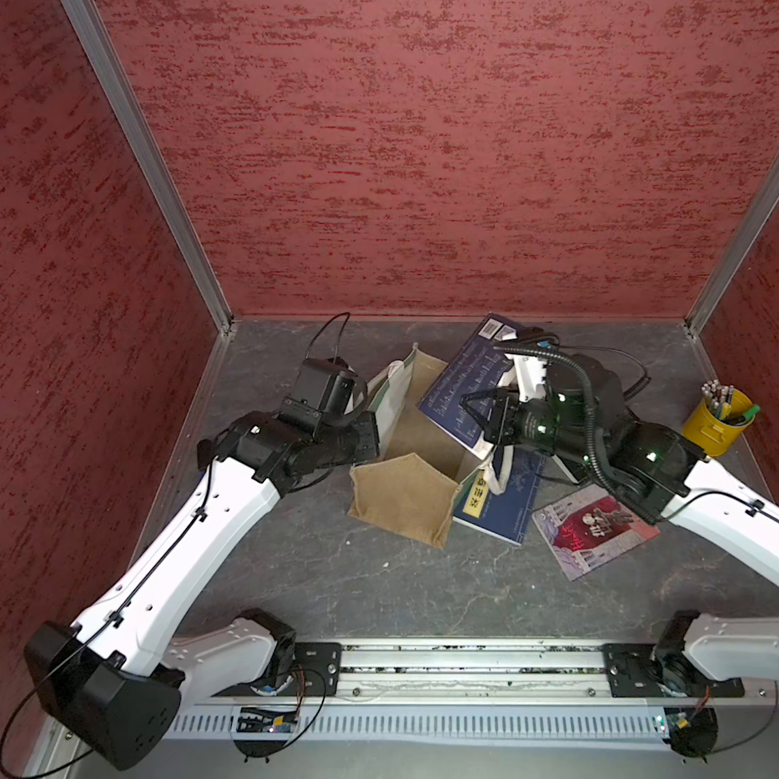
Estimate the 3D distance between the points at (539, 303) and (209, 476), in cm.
92.0
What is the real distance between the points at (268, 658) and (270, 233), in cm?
80.8
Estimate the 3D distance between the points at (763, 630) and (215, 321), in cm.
121.7
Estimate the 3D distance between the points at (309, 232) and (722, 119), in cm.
82.2
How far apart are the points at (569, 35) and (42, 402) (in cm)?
95.9
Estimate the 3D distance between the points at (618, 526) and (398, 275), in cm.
70.8
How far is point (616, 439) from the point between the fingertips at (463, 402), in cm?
22.3
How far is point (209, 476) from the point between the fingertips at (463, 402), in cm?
33.5
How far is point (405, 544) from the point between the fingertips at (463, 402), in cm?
34.4
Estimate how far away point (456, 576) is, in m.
0.850
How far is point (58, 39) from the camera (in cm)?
72.7
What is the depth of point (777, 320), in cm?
98.5
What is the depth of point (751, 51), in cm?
80.3
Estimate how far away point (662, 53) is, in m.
0.798
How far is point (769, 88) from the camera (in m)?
0.848
